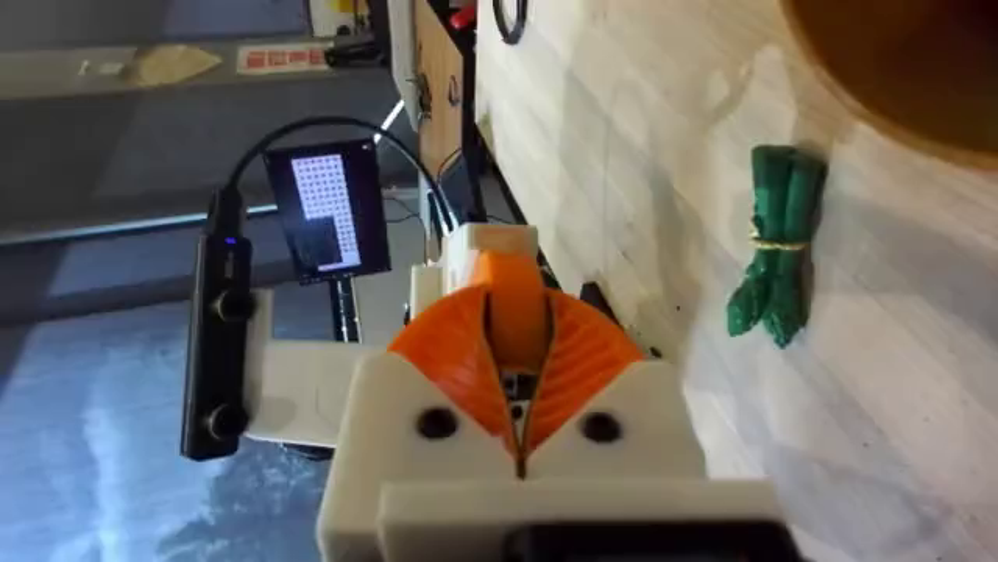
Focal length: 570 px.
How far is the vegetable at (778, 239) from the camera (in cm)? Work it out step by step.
Actual span ≈ 9.1 cm
Edges: (764, 328), (793, 145)
Apparent span = √((793 - 764)² + (328 - 145)²) = 185 px
Depth = focal length × actual span / apparent span = 570 × 9.1 / 185 = 28.0 cm
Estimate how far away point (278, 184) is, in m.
1.71
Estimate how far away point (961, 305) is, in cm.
21.0
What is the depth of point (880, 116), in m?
0.12
